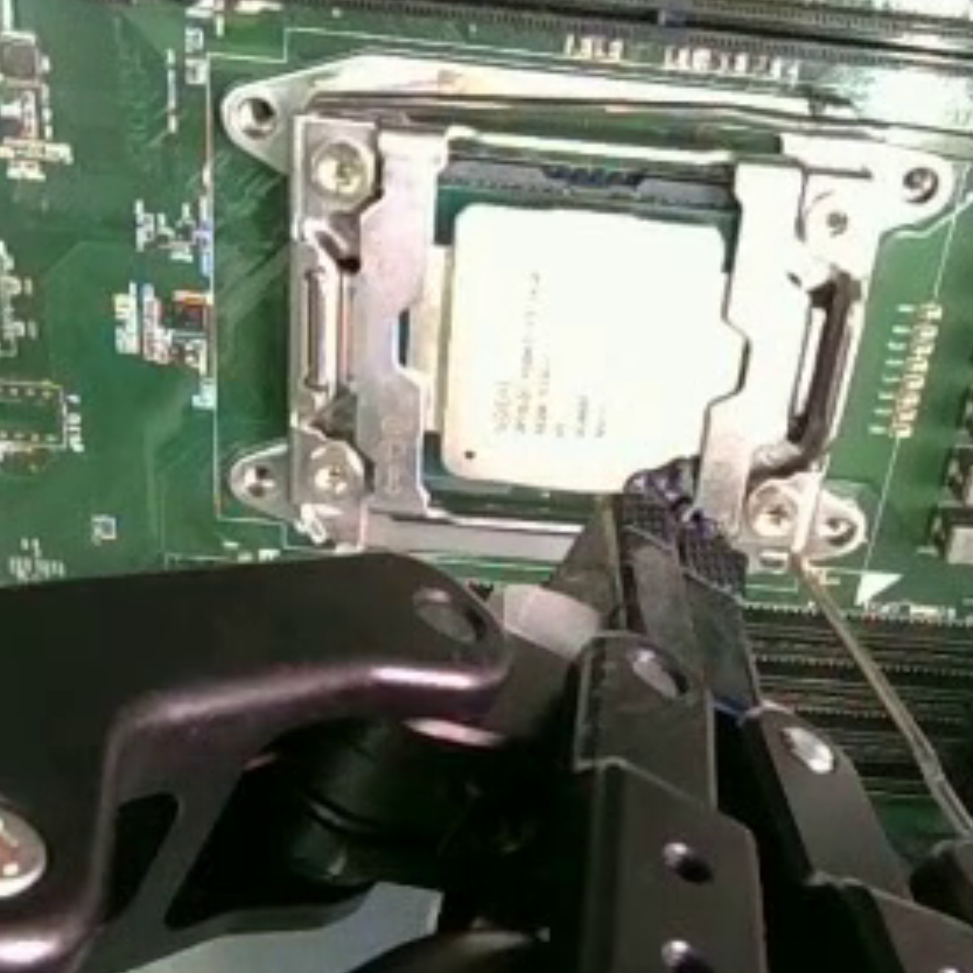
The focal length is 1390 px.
1. What 3D move in camera directions (left/right, up/down, forward/back) takes the cover @ [386, 316] to the position of the cpu @ [586, 344]? Give it in cm. Count right and down and forward as positive. Format: JSON
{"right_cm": 2.9, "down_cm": 0.4, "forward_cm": 0.2}
2. Would the cpu be too wide to fit between fingers spread 5.6 centimeters apart? Format: JSON
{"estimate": false}
